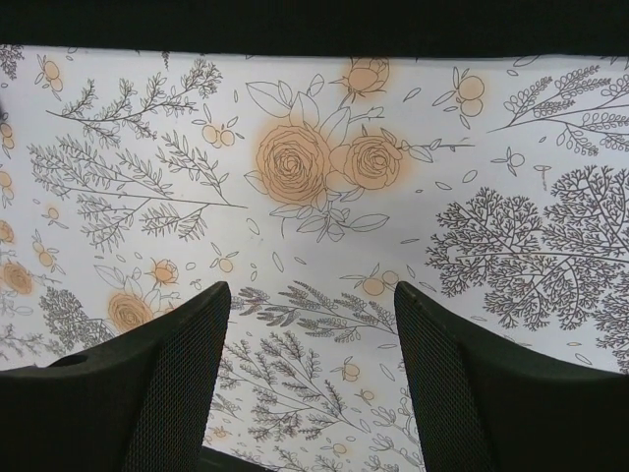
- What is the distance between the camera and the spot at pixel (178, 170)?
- 21.8 cm
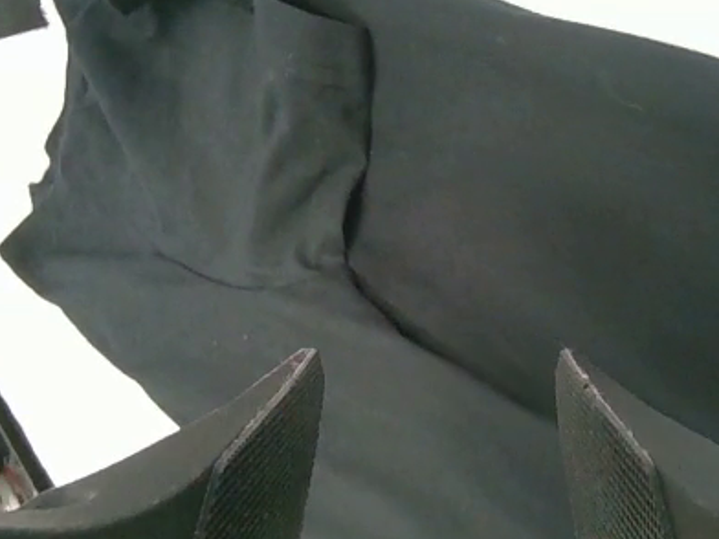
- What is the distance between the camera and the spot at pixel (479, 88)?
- 21.6 cm
